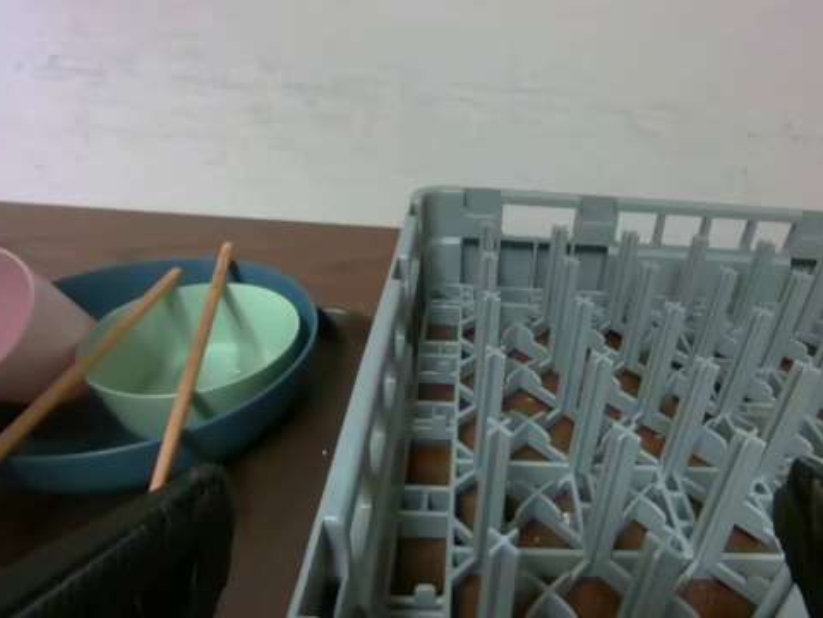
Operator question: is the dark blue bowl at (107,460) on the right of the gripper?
No.
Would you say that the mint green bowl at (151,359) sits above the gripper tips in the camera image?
Yes.
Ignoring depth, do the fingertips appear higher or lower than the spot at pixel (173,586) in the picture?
In the picture, the fingertips appear higher than the spot at pixel (173,586).
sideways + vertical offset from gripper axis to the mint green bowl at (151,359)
To center the mint green bowl at (151,359) on the tool axis, the gripper moves 223 millimeters left and 108 millimeters down.
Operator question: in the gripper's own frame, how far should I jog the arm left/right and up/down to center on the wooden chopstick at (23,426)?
The gripper should go 214 millimeters left and 81 millimeters down.
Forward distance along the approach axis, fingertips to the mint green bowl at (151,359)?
I'd say 236 millimeters.
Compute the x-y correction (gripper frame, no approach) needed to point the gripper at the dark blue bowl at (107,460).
To line the gripper up with the dark blue bowl at (107,460) in its own frame, it should move 179 millimeters left and 98 millimeters down.
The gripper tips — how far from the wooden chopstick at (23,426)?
roughly 263 millimeters
